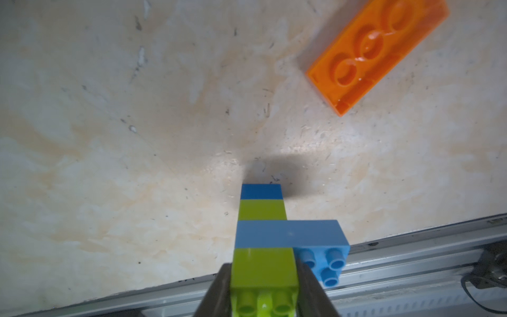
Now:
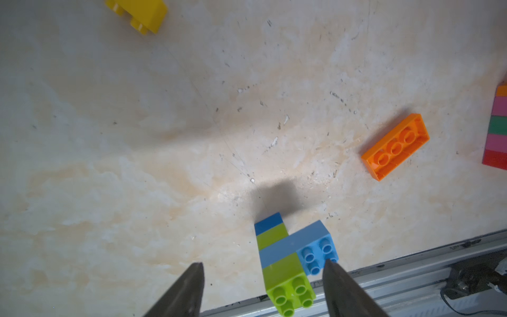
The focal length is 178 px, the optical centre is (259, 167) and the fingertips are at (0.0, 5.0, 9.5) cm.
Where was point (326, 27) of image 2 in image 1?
out of view
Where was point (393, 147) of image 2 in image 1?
[364, 44]
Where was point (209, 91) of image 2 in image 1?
out of view
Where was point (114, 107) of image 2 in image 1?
out of view
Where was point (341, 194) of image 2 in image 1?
[285, 145]
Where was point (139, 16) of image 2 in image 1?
out of view
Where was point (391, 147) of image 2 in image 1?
[361, 45]
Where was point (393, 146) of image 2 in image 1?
[366, 42]
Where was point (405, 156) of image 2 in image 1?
[393, 62]
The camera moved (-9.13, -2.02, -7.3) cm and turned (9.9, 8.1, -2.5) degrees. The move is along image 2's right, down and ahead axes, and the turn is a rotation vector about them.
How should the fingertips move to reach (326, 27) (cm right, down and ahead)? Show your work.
Same point in image 1: out of view, so can't triangulate
Depth ≈ 14.4 cm
Right of the camera ≈ 5.4 cm
Down from the camera ≈ -10.7 cm
Offset = (right, down, depth) - fingertips = (5.4, -10.7, 14.4) - (0.0, 5.0, 9.5) = (5.4, -15.7, 4.9) cm
Would the fingertips close on that exact spot? no
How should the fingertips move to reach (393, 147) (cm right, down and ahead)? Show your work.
Same point in image 1: (364, 44)
Lens distortion: small
With the camera's turn undone = (364, 44) rotated by (-9.9, -8.1, 2.5) degrees = (329, 94)
Parallax in x = 329 - 393 = -64 px
Pixels from centre = 329 - 259 = 70 px
Depth = (focal length · move right - pixels from centre · move ahead) / parallax = (178 · (-9.13) - 70 · (-7.3)) / (-64) = (-1625.14 - (-511)) / (-64) = -1114.14 / (-64) = 17.4 cm
Right of the camera = (x - centre x) · depth / focal length = (393 - 259) · 17.4 / 178 = 13.1 cm
Down from the camera = (y - centre y) · depth / focal length = (147 - 167) · 17.4 / 178 = -2.0 cm
Offset = (right, down, depth) - fingertips = (13.1, -2.0, 17.4) - (0.0, 5.0, 9.5) = (13.1, -7.0, 7.9) cm
Would the fingertips close on that exact spot? no
